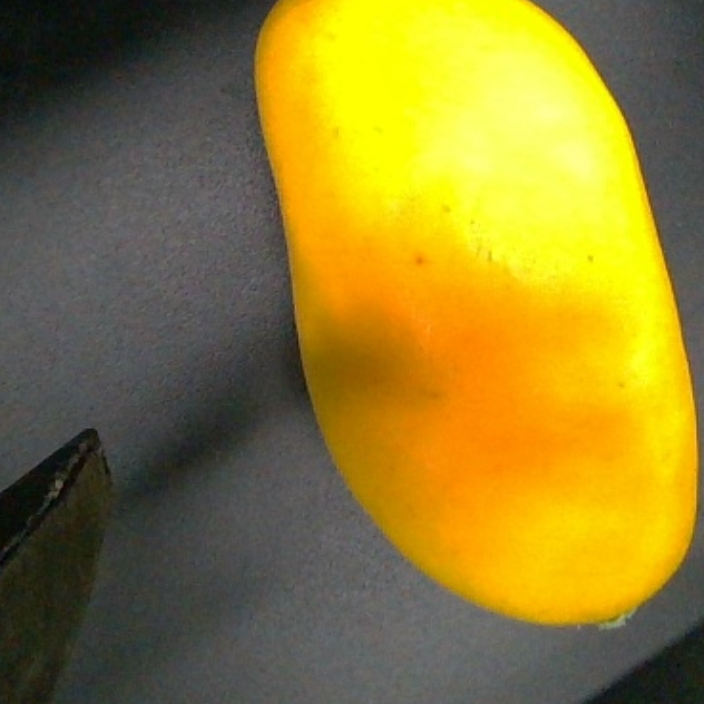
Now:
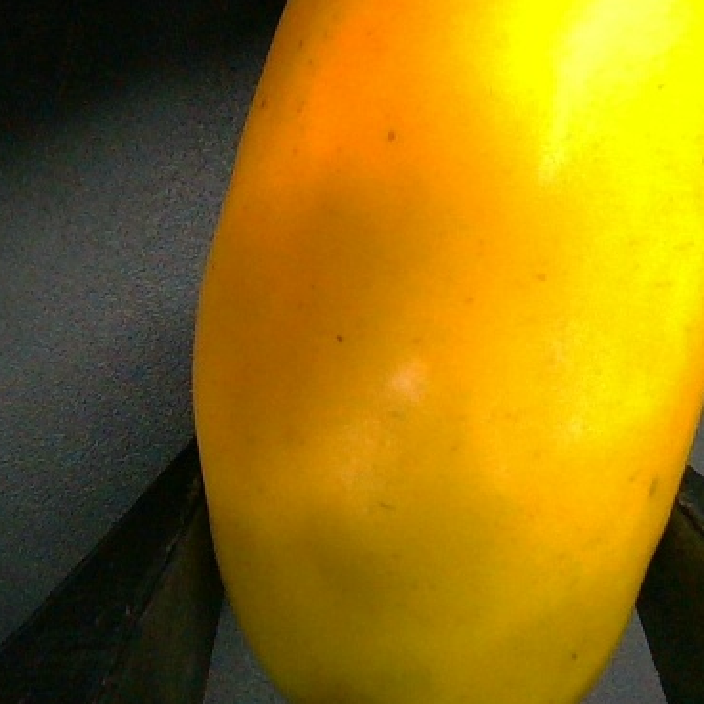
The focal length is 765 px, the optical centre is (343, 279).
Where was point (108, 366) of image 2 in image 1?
[77, 305]
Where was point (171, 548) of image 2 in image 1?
on the gripper
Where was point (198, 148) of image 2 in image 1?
[133, 125]
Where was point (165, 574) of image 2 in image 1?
on the gripper
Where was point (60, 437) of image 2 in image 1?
[44, 365]
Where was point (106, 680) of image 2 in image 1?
on the gripper
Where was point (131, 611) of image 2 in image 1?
on the gripper
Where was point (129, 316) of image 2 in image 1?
[90, 264]
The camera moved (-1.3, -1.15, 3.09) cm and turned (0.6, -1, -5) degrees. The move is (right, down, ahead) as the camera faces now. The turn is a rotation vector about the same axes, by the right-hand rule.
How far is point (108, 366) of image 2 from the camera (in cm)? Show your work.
In image 1: (77, 305)
Lens distortion: small
Without the rotation = (77, 305) rotated by (-0.6, 1, 5) degrees = (90, 290)
Disparity in y = 290 - 366 = -76 px
Pixels from centre = 290 - 279 = 11 px
Depth = (focal length × move down - pixels from centre × move ahead) / disparity = (765 × (-1.15) - 11 × 3.09) / (-76) = (-879.75 - 33.99) / (-76) = -913.74 / (-76) = 12.0 cm
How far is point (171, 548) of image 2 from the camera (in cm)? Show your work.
In image 1: it moves with the camera, so can't triangulate
Depth by eye ≈ 7.4 cm
